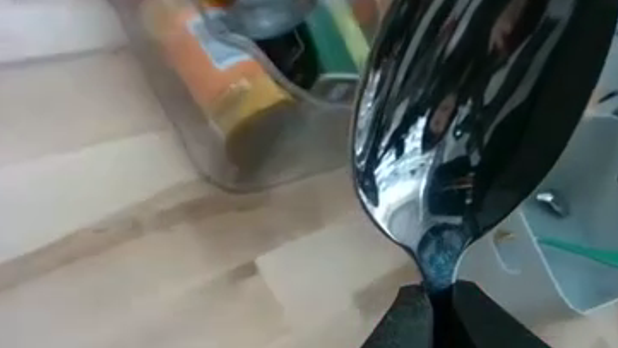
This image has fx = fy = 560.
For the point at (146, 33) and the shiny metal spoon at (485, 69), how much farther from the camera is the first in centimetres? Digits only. 23.1
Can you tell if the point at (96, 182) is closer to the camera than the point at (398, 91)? No.
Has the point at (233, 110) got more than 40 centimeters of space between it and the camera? No.
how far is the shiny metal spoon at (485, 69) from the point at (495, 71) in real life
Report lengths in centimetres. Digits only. 0.2
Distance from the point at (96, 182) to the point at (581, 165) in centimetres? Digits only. 38.1
